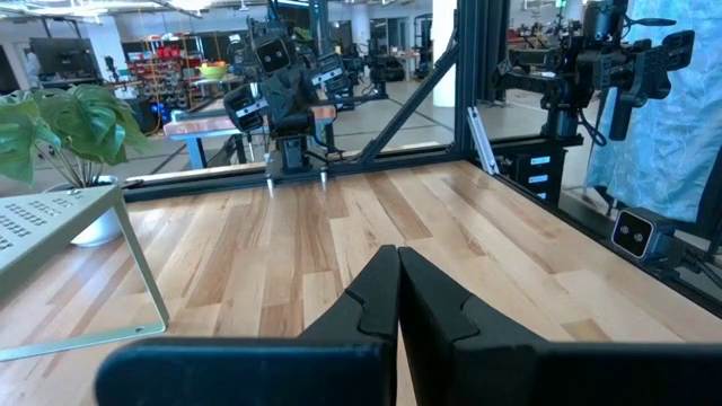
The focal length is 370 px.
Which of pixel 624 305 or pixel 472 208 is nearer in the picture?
pixel 624 305

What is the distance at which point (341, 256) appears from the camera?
41.5 cm

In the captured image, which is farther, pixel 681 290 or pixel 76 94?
pixel 76 94

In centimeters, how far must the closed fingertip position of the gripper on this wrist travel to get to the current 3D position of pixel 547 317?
26.1

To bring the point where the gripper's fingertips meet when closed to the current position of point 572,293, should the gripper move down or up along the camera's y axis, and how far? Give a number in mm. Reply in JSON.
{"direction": "down", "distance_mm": 62}

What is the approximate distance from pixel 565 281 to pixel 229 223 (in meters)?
0.414

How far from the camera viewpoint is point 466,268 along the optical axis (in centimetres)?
37.9

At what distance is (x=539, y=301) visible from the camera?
329 millimetres

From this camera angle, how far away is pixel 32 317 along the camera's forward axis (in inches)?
13.77

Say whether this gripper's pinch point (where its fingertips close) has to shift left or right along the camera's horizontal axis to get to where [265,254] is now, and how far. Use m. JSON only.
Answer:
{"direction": "left", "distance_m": 0.125}

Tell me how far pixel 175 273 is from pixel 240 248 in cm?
7.5

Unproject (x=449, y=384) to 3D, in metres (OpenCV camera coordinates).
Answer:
(0.015, 0.030, 0.062)

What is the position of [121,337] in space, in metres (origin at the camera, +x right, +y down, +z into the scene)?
(-0.214, 0.117, 0.319)

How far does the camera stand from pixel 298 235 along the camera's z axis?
0.462 metres

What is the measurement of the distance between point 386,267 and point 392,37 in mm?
3398

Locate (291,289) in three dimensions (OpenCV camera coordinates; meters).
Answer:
(-0.072, 0.084, 0.366)

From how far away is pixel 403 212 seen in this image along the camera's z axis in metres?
0.504

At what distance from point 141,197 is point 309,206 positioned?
11.91 inches

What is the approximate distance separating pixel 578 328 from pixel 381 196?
31.9 cm

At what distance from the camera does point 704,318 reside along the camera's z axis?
0.297m

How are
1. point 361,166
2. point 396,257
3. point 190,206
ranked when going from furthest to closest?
1. point 361,166
2. point 190,206
3. point 396,257

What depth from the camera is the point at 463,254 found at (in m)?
0.403

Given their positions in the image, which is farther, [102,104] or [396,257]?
[102,104]

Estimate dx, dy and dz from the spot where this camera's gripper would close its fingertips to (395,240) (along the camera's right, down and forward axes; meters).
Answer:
(0.029, 0.023, 0.330)

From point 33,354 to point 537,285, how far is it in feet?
1.485

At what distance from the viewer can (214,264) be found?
1.363 feet

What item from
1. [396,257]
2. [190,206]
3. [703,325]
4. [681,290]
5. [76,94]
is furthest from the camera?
[190,206]
